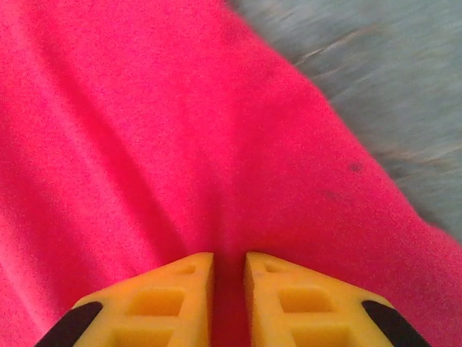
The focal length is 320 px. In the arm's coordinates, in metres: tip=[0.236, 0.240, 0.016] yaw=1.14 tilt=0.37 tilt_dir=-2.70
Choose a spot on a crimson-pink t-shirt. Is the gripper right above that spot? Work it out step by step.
Crimson-pink t-shirt: pixel (127, 116)
Spot straight below the gripper: (230, 267)
Gap right in the picture ≈ -0.030 m
Gap up in the picture ≈ 0.043 m
Picture right, in the arm's axes = (cos(yaw), sin(yaw)) = (cos(1.14), sin(1.14)) = (0.418, 0.909)
Picture up, in the arm's axes = (-sin(yaw), cos(yaw)) = (-0.909, 0.418)
Move = gap right · picture right + gap up · picture up = -0.030 · (0.418, 0.909) + 0.043 · (-0.909, 0.418) = (-0.052, -0.009) m
Target = tip + move = (0.236, 0.240) + (-0.052, -0.009) = (0.184, 0.231) m
Distance to move = √((-0.052)² + (-0.009)²) = 0.053 m
Lined up (within 0.02 m)? 0.053 ≥ 0.02, so no
